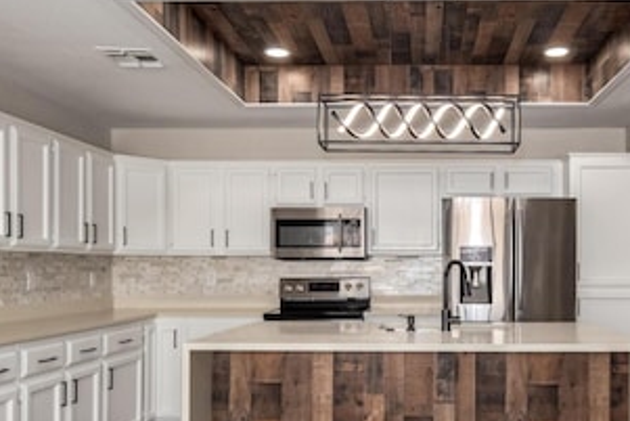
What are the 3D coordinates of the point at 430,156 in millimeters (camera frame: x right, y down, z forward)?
(908, -425, 5958)

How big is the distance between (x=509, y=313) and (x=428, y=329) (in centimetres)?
170

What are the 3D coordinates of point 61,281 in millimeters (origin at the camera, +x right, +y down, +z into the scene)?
(-1749, 509, 5729)

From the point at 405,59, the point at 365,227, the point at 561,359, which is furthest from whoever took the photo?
the point at 365,227

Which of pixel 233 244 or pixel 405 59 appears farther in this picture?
pixel 233 244

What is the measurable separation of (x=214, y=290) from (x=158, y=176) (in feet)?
3.30

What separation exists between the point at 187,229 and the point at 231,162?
2.06ft

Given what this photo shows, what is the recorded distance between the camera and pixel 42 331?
4.22 m

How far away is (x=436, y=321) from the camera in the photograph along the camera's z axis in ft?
15.2

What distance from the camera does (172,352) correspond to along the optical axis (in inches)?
227

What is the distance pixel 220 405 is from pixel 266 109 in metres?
2.49

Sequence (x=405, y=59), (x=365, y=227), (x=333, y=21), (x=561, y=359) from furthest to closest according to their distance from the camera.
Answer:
(x=365, y=227), (x=405, y=59), (x=333, y=21), (x=561, y=359)

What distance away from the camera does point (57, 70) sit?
15.5 ft

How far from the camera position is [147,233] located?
6.18 m

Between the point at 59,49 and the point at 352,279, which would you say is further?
the point at 352,279

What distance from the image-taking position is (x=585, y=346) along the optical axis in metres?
3.03

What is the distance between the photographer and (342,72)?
5101 millimetres

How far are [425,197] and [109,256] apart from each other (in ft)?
8.60

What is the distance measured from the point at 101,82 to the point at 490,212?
2.69m

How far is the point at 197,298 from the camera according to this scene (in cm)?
643

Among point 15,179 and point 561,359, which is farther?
point 15,179

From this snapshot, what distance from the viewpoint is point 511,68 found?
4.96m

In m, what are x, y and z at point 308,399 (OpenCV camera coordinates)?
(-0.02, 0.84, 3.42)
